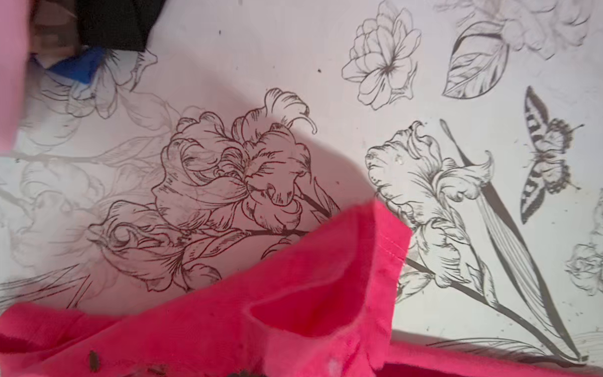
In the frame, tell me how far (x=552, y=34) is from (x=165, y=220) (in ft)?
1.022

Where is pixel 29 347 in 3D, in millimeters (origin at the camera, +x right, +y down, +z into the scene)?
(-132, 73, 142)

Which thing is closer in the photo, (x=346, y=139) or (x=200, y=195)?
(x=200, y=195)

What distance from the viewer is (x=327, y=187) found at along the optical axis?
0.710ft

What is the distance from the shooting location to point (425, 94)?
245mm

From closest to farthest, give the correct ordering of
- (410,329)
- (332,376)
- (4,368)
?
(4,368)
(332,376)
(410,329)

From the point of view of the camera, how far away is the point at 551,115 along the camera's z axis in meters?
0.294

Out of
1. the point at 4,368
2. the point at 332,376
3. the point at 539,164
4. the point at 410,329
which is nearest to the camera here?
the point at 4,368

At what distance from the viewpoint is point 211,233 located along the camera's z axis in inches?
7.36

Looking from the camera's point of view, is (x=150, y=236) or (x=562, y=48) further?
(x=562, y=48)

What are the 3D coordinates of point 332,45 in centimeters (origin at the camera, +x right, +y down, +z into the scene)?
(1.7, -8.2, 21.5)

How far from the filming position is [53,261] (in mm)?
154

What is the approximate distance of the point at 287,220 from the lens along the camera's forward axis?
0.206m

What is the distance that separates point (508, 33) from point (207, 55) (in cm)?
22.1

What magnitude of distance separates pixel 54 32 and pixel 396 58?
0.195m

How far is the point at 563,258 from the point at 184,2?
335mm

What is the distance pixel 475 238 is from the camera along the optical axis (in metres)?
0.267

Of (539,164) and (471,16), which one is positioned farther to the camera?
(539,164)

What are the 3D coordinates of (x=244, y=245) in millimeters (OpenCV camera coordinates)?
(-35, 32, 195)

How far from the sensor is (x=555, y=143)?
29.7 centimetres

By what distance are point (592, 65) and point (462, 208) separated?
0.163m

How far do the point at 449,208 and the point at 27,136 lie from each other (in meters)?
0.264

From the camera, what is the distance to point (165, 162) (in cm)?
17.6
